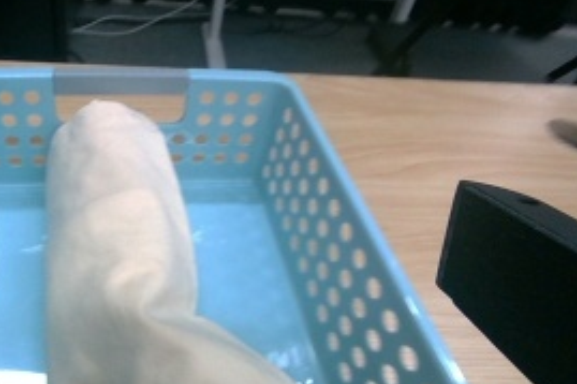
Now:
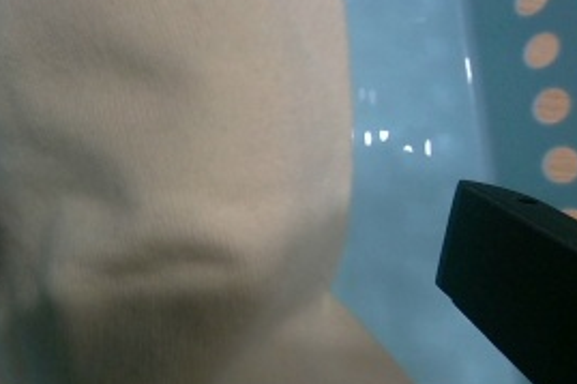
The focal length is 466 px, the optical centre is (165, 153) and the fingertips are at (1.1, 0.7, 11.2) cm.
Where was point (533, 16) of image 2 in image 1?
[281, 211]
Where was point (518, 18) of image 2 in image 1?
[278, 212]
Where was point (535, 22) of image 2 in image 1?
[281, 213]
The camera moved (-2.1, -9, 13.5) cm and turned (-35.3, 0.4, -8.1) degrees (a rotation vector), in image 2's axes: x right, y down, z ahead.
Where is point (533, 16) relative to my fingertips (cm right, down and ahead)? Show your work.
Same point in image 1: (281, 211)
Lens distortion: small
With the camera's turn undone = (281, 211) rotated by (35.3, -0.4, 8.1) degrees = (302, -77)
Shift in x = 302 - 533 = -231 px
Pixels from centre = 302 - 165 = 137 px
Depth = (focal length * move right - pixels from centre * move ahead) / shift = (466 * (-2.1) - 137 * 13.5) / (-231) = (-978.6 - 1849.5) / (-231) = -2828.1 / (-231) = 12.2 cm
Right of the camera = (x - centre x) * depth / focal length = (533 - 165) * 12.2 / 466 = 9.6 cm
Down from the camera = (y - centre y) * depth / focal length = (16 - 153) * 12.2 / 466 = -3.6 cm
From the fingertips = (right, down, depth) - fingertips = (9.6, -3.6, 12.2) - (1.1, 0.7, 11.2) = (8.5, -4.3, 1.0) cm
Between the fingers? no
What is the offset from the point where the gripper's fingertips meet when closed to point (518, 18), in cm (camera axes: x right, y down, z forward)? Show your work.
Same point in image 1: (278, 212)
Lens distortion: small
With the camera's turn undone = (278, 212) rotated by (35.3, -0.4, 8.1) degrees = (299, -76)
Shift in x = 299 - 518 = -219 px
Pixels from centre = 299 - 165 = 134 px
Depth = (focal length * move right - pixels from centre * move ahead) / shift = (466 * (-2.1) - 134 * 13.5) / (-219) = (-978.6 - 1809) / (-219) = -2787.6 / (-219) = 12.7 cm
Right of the camera = (x - centre x) * depth / focal length = (518 - 165) * 12.7 / 466 = 9.6 cm
Down from the camera = (y - centre y) * depth / focal length = (18 - 153) * 12.7 / 466 = -3.7 cm
From the fingertips = (right, down, depth) - fingertips = (9.6, -3.7, 12.7) - (1.1, 0.7, 11.2) = (8.5, -4.4, 1.5) cm
Between the fingers? no
